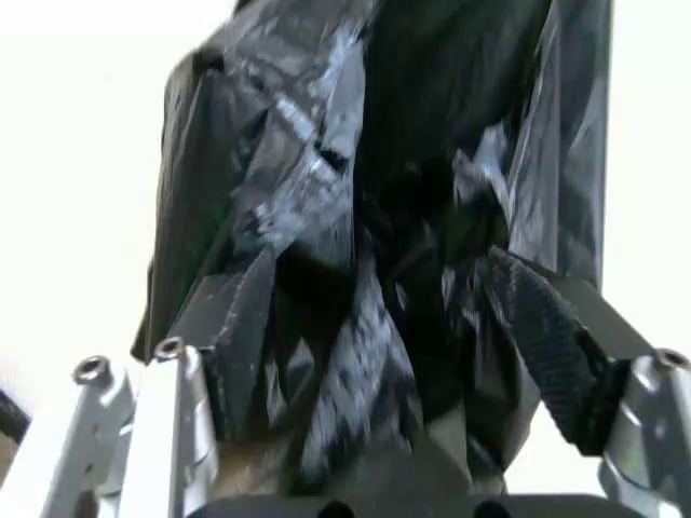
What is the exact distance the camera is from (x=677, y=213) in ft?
0.760

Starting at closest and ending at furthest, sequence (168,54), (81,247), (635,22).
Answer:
(635,22), (168,54), (81,247)

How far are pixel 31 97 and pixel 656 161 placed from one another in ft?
1.794

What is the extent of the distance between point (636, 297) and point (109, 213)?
0.478m

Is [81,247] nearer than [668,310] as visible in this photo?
No

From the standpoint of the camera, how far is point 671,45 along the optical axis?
21.1cm

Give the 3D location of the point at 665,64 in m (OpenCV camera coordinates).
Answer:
(0.201, -0.092, 0.214)

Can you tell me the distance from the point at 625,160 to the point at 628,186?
0.014m

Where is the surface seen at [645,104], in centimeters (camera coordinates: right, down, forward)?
(19.5, -7.6, 22.2)

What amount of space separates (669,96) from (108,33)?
43.5 cm

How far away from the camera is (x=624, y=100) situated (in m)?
0.225

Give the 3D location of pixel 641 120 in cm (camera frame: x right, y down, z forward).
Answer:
(19.6, -6.9, 22.4)

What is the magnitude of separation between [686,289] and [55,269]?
60.7 centimetres

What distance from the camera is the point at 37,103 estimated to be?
35.7 centimetres

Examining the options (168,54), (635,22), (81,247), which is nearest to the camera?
(635,22)

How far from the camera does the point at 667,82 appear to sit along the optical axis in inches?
8.50

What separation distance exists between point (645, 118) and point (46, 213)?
558 mm

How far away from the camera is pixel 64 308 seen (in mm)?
429

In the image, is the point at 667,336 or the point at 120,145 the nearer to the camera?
the point at 667,336

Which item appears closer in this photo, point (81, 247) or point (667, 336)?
point (667, 336)

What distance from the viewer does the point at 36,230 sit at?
40.7cm

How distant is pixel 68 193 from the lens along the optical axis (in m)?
0.377

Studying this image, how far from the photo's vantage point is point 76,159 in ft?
1.187
